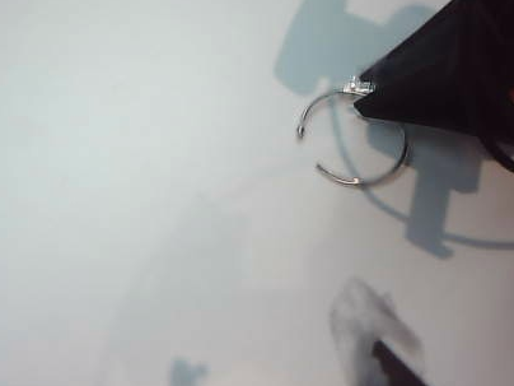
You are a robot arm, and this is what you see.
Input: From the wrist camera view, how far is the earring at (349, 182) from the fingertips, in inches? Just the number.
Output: 8.2
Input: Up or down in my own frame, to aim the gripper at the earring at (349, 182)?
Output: down
